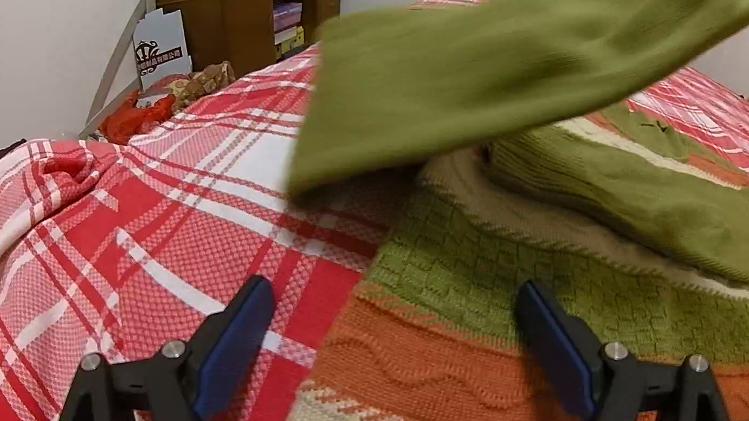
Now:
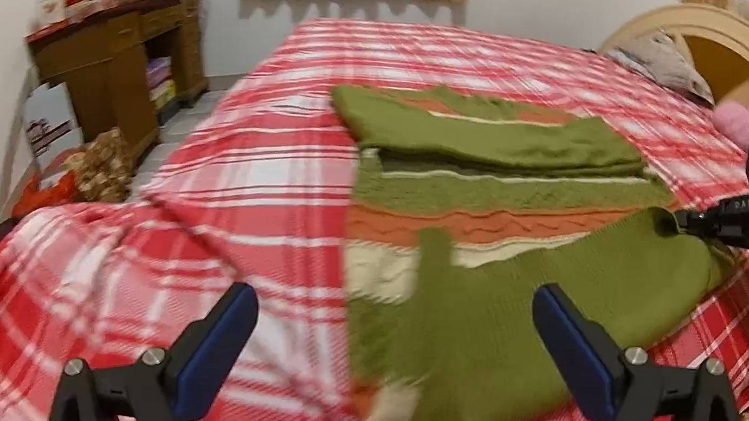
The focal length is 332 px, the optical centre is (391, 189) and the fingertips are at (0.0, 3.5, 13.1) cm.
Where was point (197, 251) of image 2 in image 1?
[115, 261]
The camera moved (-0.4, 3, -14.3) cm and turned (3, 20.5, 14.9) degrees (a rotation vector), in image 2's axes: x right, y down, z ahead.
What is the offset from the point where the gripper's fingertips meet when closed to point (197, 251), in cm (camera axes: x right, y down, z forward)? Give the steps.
Same point in image 1: (115, 261)
Lens distortion: too large to triangulate
Depth by eye ≈ 19.8 cm
Right of the camera ≈ -13.4 cm
Down from the camera ≈ 4.2 cm
From the fingertips = (right, down, depth) - fingertips = (-13.4, 4.2, 19.8) - (0.0, 3.5, 13.1) = (-13.4, 0.7, 6.7) cm
Between the fingers? no
